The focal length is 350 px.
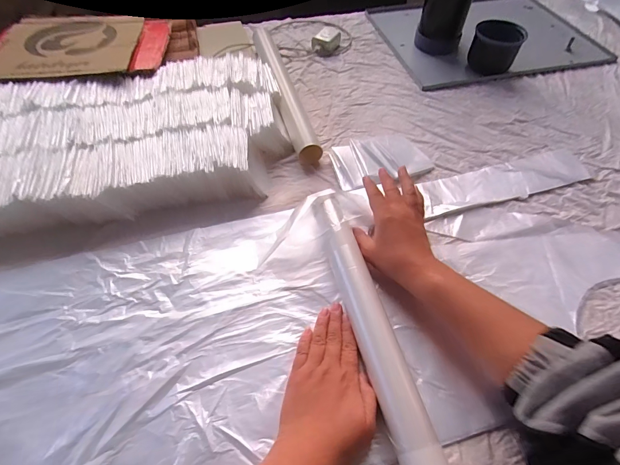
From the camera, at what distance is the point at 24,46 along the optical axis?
1.984 feet

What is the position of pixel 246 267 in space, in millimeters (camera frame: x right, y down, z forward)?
(-78, 43, 422)

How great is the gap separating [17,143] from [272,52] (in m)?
0.44

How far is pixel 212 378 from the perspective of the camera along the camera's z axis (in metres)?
0.35

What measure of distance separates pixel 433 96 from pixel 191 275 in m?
0.53

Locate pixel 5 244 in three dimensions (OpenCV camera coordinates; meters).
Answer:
(-0.394, 0.015, 0.447)

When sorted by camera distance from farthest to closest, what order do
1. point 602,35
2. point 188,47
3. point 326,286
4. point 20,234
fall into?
point 602,35, point 188,47, point 20,234, point 326,286

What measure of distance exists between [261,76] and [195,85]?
10.9cm

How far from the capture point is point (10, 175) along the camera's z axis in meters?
0.43

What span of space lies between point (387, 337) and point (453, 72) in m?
0.58

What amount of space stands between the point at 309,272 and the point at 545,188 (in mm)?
373

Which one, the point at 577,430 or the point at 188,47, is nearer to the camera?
the point at 577,430

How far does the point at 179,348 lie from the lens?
14.42 inches

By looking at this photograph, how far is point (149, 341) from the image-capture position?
373 millimetres

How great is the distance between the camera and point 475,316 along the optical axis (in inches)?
12.67

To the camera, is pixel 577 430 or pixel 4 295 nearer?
pixel 577 430

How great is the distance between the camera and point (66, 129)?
477 mm

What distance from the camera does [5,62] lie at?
56.7 centimetres

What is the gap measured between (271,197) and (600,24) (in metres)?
0.87

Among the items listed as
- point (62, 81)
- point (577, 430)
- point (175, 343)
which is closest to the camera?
point (577, 430)

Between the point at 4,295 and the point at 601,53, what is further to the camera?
the point at 601,53

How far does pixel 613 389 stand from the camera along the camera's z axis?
232 mm

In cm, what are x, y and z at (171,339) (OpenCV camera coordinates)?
(-15.0, 11.6, 37.5)
